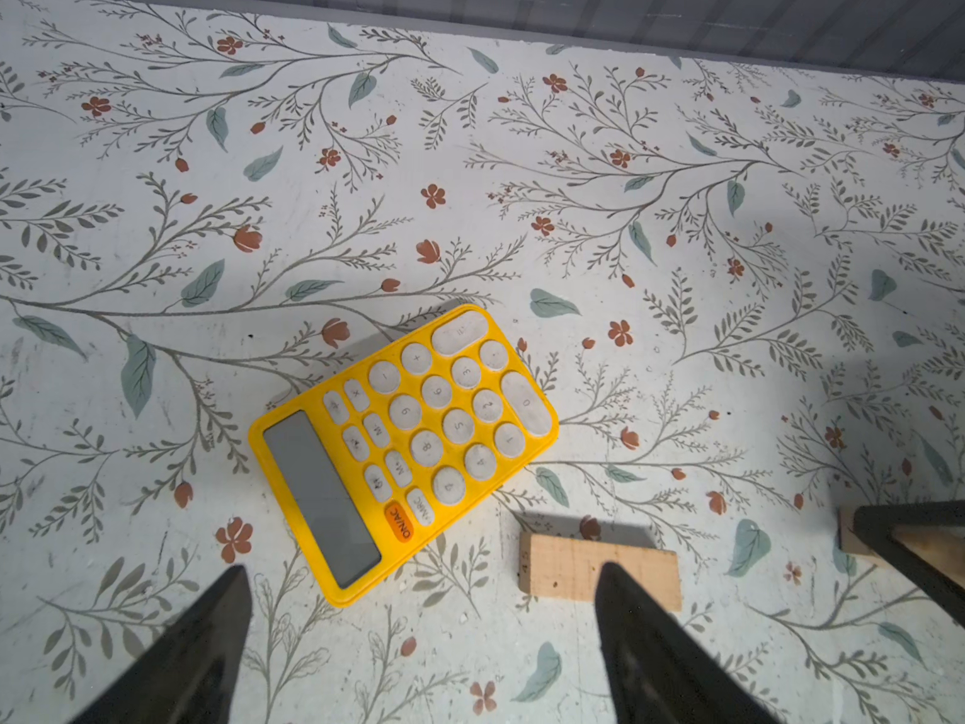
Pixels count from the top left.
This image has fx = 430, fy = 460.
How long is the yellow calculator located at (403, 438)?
138 mm
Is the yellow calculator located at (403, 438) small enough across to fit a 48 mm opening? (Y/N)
N
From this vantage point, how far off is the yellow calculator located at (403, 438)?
207 mm
